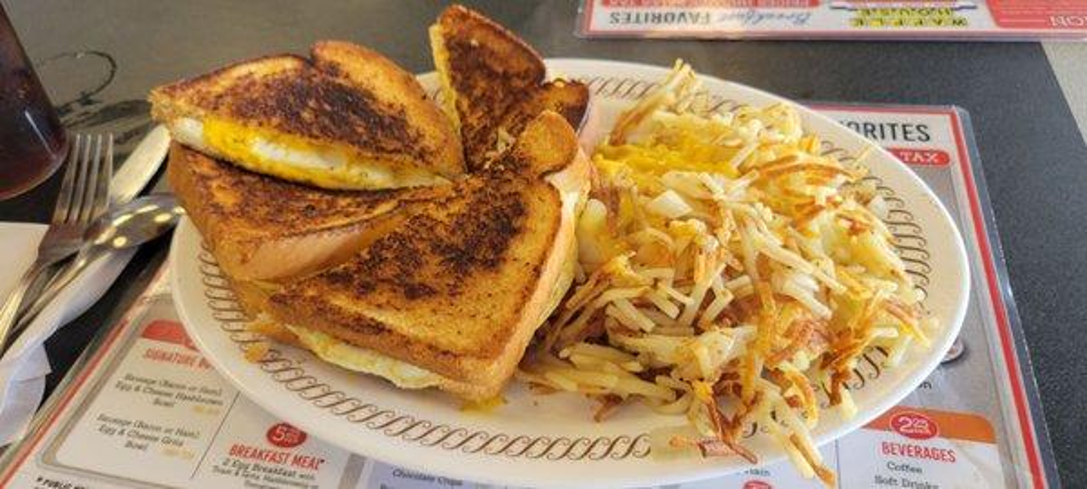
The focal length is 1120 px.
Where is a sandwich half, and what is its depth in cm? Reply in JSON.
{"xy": [452, 276], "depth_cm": 36.0}
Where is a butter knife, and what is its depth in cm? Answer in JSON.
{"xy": [118, 196], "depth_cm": 44.6}
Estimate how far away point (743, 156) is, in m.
0.386
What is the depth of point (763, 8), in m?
0.548
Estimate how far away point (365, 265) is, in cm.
36.4
